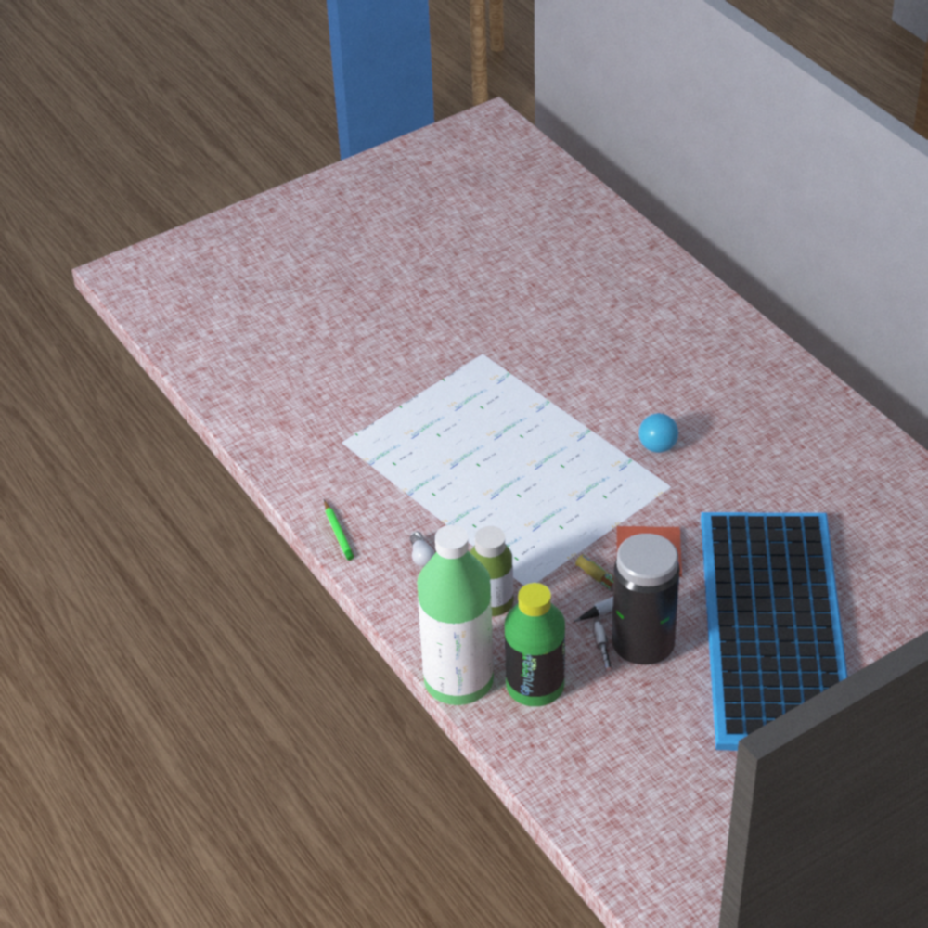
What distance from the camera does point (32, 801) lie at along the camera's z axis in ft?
9.227

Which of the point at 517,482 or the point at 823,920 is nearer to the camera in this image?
the point at 823,920

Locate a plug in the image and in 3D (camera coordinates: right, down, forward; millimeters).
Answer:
(601, 643), at (135, 176, 1960)

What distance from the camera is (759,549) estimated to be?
80.03 inches

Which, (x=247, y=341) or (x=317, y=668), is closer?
(x=247, y=341)

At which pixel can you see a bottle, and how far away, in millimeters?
(456, 621), 1837 millimeters

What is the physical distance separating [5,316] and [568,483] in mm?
1737

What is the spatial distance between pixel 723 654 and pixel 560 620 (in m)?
0.180

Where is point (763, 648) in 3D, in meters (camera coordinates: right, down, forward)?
(0.291, 0.179, 1.940)

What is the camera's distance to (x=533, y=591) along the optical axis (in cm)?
185.1

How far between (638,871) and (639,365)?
679 millimetres

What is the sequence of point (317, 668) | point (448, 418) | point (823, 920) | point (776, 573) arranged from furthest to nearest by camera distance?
point (317, 668)
point (448, 418)
point (776, 573)
point (823, 920)

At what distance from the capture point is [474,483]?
84.14 inches

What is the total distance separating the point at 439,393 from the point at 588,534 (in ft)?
0.894

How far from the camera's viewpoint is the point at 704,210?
8.067 ft

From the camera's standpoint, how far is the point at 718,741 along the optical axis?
1866 mm

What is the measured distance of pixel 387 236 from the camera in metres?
2.446

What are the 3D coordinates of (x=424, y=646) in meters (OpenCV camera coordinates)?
(-0.037, 0.173, 1.889)

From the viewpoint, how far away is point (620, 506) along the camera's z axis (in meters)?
2.106
